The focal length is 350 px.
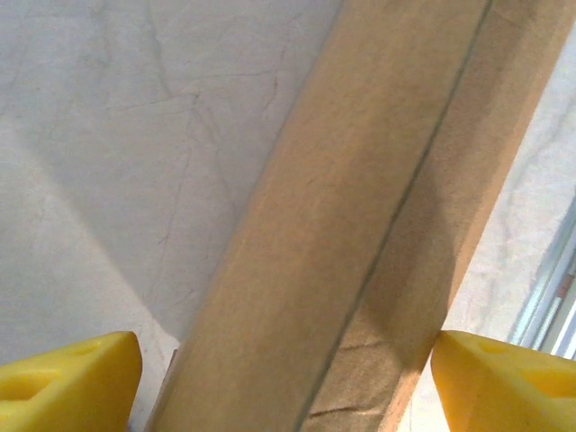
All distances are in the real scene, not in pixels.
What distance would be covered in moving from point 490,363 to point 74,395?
0.269 ft

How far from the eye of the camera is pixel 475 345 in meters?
0.079

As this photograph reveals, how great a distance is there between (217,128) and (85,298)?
0.463 ft

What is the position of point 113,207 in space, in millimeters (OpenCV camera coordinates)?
(-111, -6, 230)

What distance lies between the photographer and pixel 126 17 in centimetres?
23.1

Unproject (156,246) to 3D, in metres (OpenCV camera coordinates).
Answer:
(-0.084, 0.019, 0.233)

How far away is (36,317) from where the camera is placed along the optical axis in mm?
225

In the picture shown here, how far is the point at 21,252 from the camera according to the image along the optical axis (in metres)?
0.224

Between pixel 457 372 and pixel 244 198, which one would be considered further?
pixel 244 198

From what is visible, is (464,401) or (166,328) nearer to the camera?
(464,401)

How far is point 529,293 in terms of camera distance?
261 millimetres

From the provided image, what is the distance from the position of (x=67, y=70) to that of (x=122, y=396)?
22.2 cm

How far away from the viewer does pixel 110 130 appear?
230 mm

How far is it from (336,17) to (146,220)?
191mm

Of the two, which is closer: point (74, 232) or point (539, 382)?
point (539, 382)

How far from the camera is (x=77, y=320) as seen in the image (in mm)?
228

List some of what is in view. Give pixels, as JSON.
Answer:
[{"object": "box", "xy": [360, 234]}]

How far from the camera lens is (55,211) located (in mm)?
226
